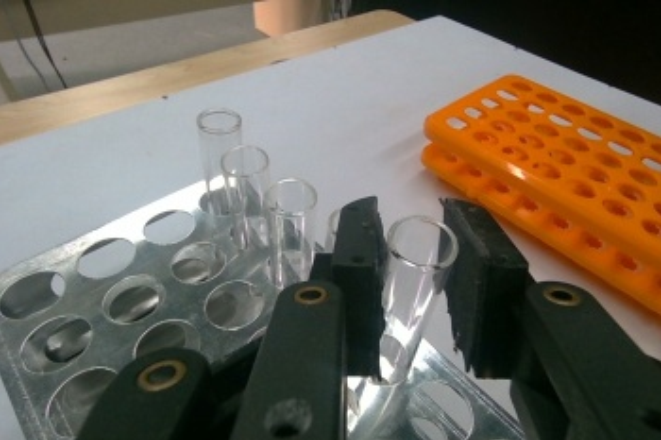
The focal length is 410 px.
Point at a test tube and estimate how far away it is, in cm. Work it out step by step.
Location: (220, 123)
Endpoints: (219, 108), (219, 214)
Apparent span = 214 - 108 = 106 px
Actual span ≈ 4.2 cm
Distance = focal length × actual span / apparent span = 410 × 4.2 / 106 = 16.2 cm
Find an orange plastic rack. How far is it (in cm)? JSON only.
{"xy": [646, 212], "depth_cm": 22.9}
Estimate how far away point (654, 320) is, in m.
0.235
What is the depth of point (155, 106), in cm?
34.7
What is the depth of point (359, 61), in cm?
44.6
